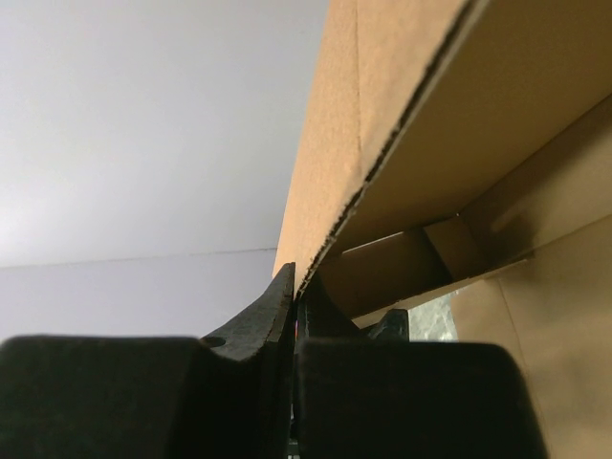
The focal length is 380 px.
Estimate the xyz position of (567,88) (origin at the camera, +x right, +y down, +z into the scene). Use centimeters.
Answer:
(12.6, -6.9, 18.4)

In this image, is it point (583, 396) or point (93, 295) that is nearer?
point (583, 396)

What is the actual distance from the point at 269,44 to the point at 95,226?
53.5 cm

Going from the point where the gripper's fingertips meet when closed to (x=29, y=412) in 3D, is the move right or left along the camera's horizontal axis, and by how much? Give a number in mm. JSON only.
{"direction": "left", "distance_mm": 18}

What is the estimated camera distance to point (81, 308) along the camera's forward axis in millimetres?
812

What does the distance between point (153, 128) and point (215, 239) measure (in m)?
0.37

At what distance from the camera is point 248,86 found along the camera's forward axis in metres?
0.57

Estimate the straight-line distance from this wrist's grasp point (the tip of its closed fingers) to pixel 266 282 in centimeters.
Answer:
79.7

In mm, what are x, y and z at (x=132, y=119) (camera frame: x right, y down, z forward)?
(-281, -169, 580)

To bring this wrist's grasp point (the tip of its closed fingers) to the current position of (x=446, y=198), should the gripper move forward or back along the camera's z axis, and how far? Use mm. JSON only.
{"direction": "forward", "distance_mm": 130}

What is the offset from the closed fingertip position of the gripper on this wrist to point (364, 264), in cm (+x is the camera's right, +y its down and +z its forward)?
(4.5, 1.0, 14.4)

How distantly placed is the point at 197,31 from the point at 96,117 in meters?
0.21

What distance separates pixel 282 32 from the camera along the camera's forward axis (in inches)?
20.15

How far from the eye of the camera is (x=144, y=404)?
0.100 feet

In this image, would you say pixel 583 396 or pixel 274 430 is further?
pixel 583 396

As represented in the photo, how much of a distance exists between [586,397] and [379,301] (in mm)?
148

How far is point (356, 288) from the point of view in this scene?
284 mm

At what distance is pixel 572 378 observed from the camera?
25.6 cm

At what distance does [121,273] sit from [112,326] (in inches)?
4.91

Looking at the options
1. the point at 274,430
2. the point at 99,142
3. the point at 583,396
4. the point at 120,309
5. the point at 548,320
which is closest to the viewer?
the point at 274,430

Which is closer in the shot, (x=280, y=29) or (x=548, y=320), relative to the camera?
(x=548, y=320)

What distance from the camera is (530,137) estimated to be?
0.23m

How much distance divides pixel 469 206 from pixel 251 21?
37.3 cm

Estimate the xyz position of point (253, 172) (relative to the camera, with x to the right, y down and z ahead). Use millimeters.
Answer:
(-117, -109, 743)

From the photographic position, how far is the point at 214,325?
33.38 inches

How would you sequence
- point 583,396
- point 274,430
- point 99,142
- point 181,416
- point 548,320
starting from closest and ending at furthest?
point 181,416 → point 274,430 → point 583,396 → point 548,320 → point 99,142

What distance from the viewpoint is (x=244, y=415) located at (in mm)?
54
